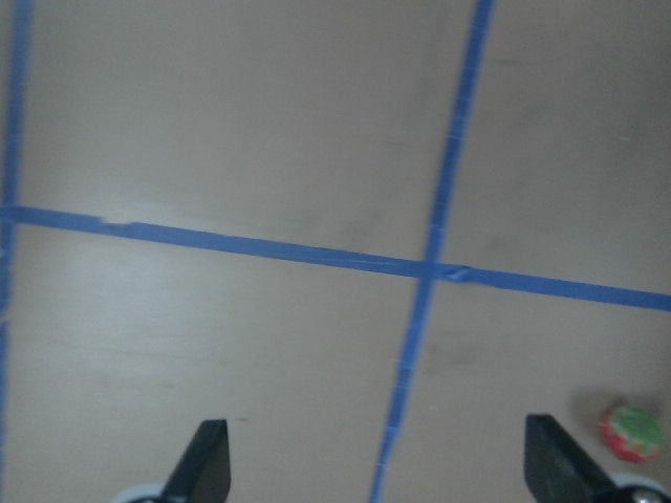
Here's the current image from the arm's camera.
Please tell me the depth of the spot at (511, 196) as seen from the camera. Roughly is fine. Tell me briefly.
About 277 millimetres from the camera.

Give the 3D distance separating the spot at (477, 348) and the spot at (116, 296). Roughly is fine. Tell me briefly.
Approximately 217 millimetres.

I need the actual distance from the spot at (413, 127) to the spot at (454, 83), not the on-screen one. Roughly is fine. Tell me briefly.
Somewhere around 32 millimetres.

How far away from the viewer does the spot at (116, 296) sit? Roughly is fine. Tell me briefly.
287 millimetres.

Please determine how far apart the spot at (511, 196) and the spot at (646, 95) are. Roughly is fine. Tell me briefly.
approx 90 millimetres

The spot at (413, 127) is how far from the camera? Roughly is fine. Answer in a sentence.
I'd estimate 269 millimetres.

